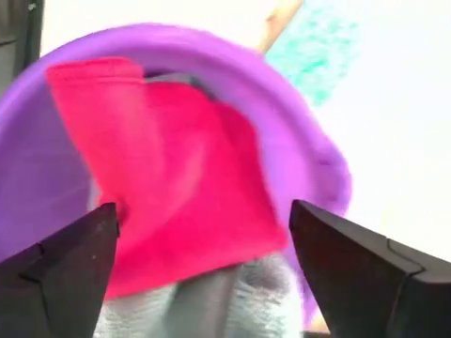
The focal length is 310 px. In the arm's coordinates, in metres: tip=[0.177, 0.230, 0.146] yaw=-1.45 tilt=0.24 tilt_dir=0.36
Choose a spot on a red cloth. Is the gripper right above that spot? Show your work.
Red cloth: pixel (175, 178)
Spot straight below the gripper: (208, 201)
Offset right in the picture ≈ -0.015 m
Offset up in the picture ≈ 0.011 m
Picture right, in the arm's axes = (cos(yaw), sin(yaw)) = (cos(-1.45), sin(-1.45)) = (0.121, -0.993)
Picture up, in the arm's axes = (-sin(yaw), cos(yaw)) = (0.993, 0.121)
Move = offset right · picture right + offset up · picture up = -0.015 · (0.121, -0.993) + 0.011 · (0.993, 0.121) = (0.009, 0.016) m
Target = tip + move = (0.177, 0.230) + (0.009, 0.016) = (0.186, 0.246) m
Distance to move = √(0.009² + 0.016²) = 0.018 m
Lined up (within 0.02 m)? 0.018 < 0.02, so yes
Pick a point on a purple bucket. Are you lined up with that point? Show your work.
Purple bucket: pixel (14, 169)
Spot straight below the gripper: (208, 201)
Offset right in the picture ≈ -0.094 m
Offset up in the picture ≈ 0.012 m
Picture right, in the arm's axes = (cos(yaw), sin(yaw)) = (cos(-1.45), sin(-1.45)) = (0.121, -0.993)
Picture up, in the arm's axes = (-sin(yaw), cos(yaw)) = (0.993, 0.121)
Move = offset right · picture right + offset up · picture up = -0.094 · (0.121, -0.993) + 0.012 · (0.993, 0.121) = (0.001, 0.095) m
Target = tip + move = (0.177, 0.230) + (0.001, 0.095) = (0.178, 0.325) m
Distance to move = √(0.001² + 0.095²) = 0.095 m
Lined up (within 0.02 m)? 0.095 ≥ 0.02, so no
